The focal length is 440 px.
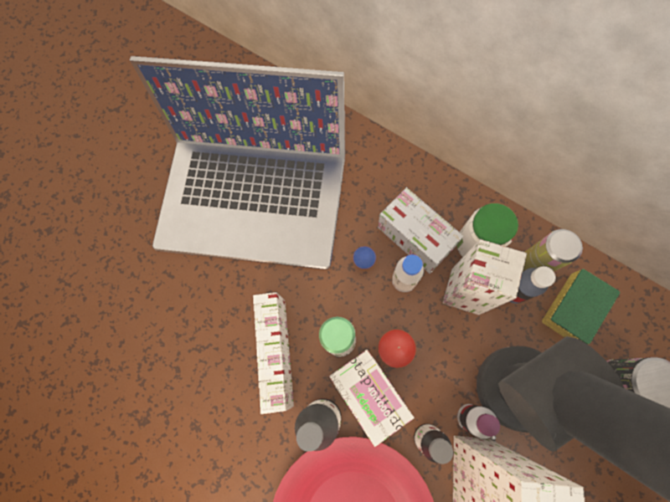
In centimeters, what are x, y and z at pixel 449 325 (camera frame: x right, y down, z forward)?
(19.9, 13.1, 76.5)

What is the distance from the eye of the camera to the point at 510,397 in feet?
1.938

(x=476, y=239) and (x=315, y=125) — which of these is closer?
(x=476, y=239)

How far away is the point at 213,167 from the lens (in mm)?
854

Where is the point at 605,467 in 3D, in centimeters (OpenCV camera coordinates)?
(42.8, 34.3, 69.6)

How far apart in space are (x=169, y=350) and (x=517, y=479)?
0.587 m

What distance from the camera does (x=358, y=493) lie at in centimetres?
69.9

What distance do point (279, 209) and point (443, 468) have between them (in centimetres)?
52.4

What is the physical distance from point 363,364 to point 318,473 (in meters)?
0.243

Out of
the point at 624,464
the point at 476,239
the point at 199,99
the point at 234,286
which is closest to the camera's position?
the point at 624,464

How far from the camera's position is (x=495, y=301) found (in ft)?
2.109

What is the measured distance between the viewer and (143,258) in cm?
82.5

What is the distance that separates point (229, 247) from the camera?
0.810 m

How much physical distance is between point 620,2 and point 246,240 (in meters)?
0.657

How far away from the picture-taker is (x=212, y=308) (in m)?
0.794

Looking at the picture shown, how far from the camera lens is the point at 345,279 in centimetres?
79.6

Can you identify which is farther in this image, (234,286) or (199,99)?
(234,286)
